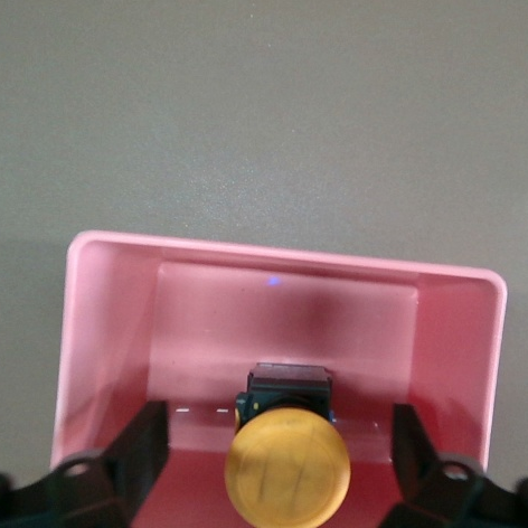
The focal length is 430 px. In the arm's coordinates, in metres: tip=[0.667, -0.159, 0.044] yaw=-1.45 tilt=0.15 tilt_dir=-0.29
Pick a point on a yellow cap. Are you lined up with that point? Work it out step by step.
Yellow cap: pixel (289, 460)
Spot straight below the gripper: (284, 418)
Error right in the picture ≈ 0.002 m
Error up in the picture ≈ -0.001 m
Picture right, in the arm's axes = (cos(yaw), sin(yaw)) = (cos(-1.45), sin(-1.45)) = (0.121, -0.993)
Picture up, in the arm's axes = (-sin(yaw), cos(yaw)) = (0.993, 0.121)
Move = error right × picture right + error up × picture up = 0.002 × (0.121, -0.993) + (-0.001) × (0.993, 0.121) = (-0.001, -0.002) m
Target = tip + move = (0.667, -0.159) + (-0.001, -0.002) = (0.666, -0.161) m
Length of the move = √((-0.001)² + (-0.002)²) = 0.002 m
Lined up (within 0.02 m)? 0.002 < 0.02, so yes
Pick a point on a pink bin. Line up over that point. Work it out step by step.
Pink bin: pixel (171, 320)
Spot straight below the gripper: (284, 418)
Error right in the picture ≈ -0.054 m
Error up in the picture ≈ 0.033 m
Picture right, in the arm's axes = (cos(yaw), sin(yaw)) = (cos(-1.45), sin(-1.45)) = (0.121, -0.993)
Picture up, in the arm's axes = (-sin(yaw), cos(yaw)) = (0.993, 0.121)
Move = error right × picture right + error up × picture up = -0.054 × (0.121, -0.993) + 0.033 × (0.993, 0.121) = (0.026, 0.058) m
Target = tip + move = (0.667, -0.159) + (0.026, 0.058) = (0.693, -0.101) m
Length of the move = √(0.026² + 0.058²) = 0.064 m
Lined up already (within 0.02 m)? 0.064 ≥ 0.02, so no
